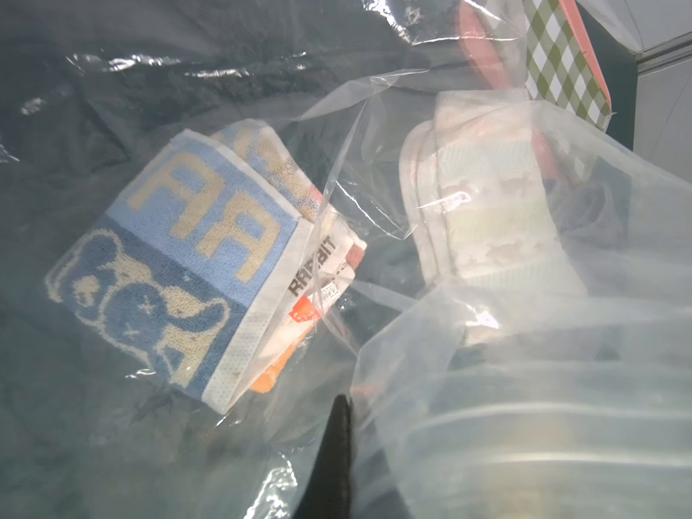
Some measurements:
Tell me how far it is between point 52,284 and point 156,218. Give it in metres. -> 0.06 metres
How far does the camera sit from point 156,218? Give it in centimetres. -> 17 centimetres
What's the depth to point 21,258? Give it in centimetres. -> 15 centimetres
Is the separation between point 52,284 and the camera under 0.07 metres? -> No
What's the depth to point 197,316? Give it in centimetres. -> 17 centimetres
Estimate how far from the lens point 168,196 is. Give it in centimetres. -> 17 centimetres
